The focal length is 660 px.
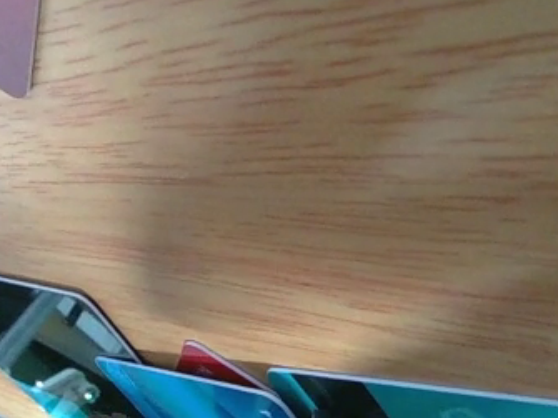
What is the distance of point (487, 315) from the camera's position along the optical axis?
6.3 cm

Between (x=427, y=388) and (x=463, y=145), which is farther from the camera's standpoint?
(x=427, y=388)

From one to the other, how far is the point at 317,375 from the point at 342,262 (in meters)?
0.027

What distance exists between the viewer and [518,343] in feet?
0.209

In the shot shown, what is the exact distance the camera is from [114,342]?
119mm

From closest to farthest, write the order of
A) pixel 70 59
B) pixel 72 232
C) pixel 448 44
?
pixel 448 44
pixel 70 59
pixel 72 232

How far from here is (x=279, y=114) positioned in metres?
0.057

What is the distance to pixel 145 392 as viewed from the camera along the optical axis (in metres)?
0.124

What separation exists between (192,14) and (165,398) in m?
0.085

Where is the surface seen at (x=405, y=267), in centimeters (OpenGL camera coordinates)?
(1.2, -0.6, -6.4)

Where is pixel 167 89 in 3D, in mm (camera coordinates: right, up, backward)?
(-11, 11, -61)

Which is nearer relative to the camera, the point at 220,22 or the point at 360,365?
the point at 220,22

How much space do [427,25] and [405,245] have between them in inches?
0.91

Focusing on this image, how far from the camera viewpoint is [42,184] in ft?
0.291

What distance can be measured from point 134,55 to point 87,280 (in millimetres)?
56

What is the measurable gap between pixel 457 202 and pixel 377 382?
0.036 metres

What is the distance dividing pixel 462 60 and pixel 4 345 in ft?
0.505

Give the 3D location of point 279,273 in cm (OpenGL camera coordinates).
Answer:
(0.0, -0.7, -7.6)

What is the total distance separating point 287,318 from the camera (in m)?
0.082

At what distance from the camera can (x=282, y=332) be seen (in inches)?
3.38

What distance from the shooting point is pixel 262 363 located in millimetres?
96

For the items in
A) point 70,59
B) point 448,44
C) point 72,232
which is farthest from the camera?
point 72,232

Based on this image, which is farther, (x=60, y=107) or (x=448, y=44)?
(x=60, y=107)
